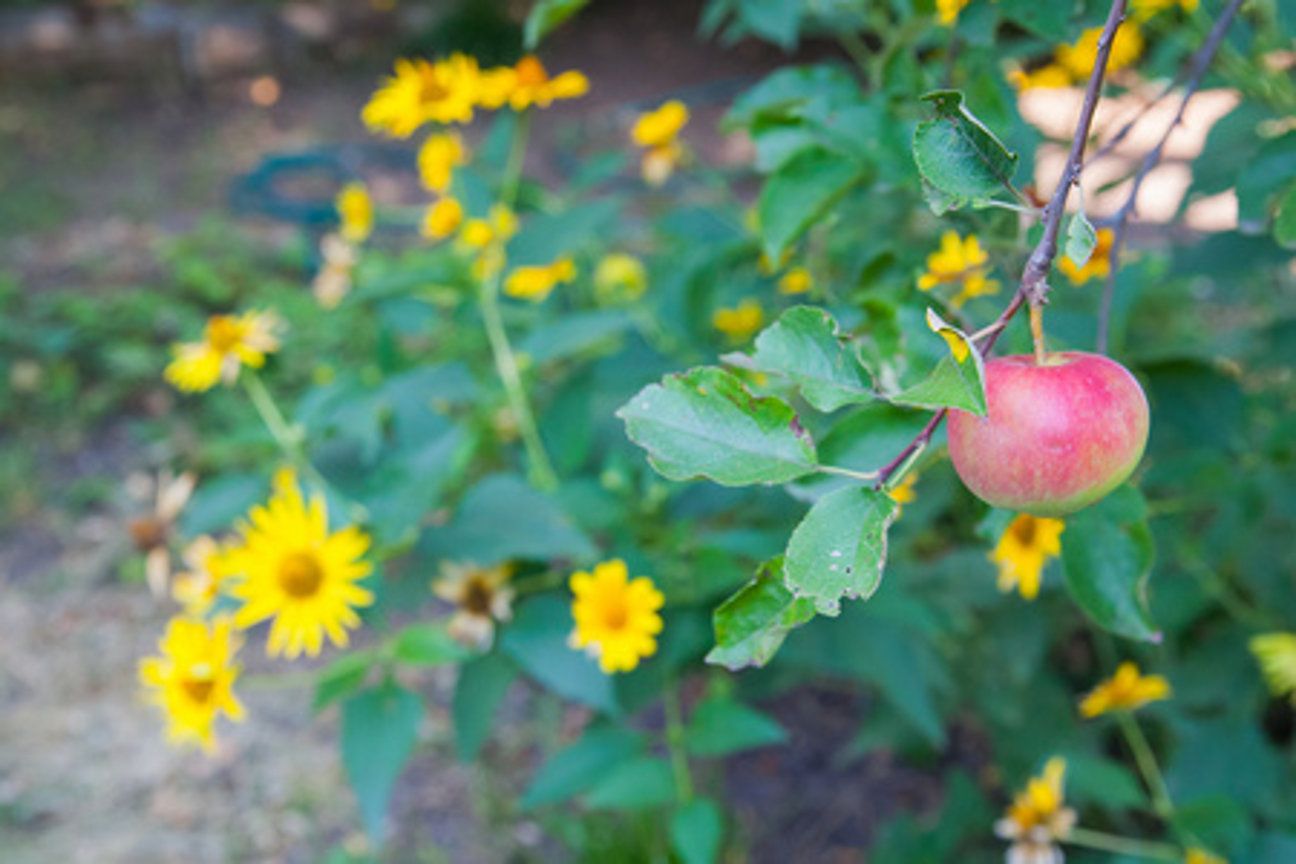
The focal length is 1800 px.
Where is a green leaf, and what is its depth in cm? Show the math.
Pixel: (718, 430)
Edge pixels: (620, 410), (813, 456)
Apparent size = sqrt((813 - 620)^2 + (456 - 410)^2) = 198 px
True size ≈ 5.9 cm
Depth = focal length * true size / apparent size = 1800 * 5.9 / 198 = 53.6 cm
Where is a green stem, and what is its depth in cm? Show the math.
Pixel: (502, 335)
Edge pixels: (519, 116), (540, 488)
Apparent size = sqrt((540 - 519)^2 + (488 - 116)^2) = 373 px
True size ≈ 19.6 cm
Depth = focal length * true size / apparent size = 1800 * 19.6 / 373 = 94.6 cm
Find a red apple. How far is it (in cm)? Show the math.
Pixel: (1052, 433)
Edge pixels: (954, 468), (1144, 401)
Apparent size = sqrt((1144 - 954)^2 + (468 - 401)^2) = 201 px
True size ≈ 5.5 cm
Depth = focal length * true size / apparent size = 1800 * 5.5 / 201 = 49.3 cm
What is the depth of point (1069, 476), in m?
0.50
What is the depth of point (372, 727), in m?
0.84
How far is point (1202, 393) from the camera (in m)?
0.87
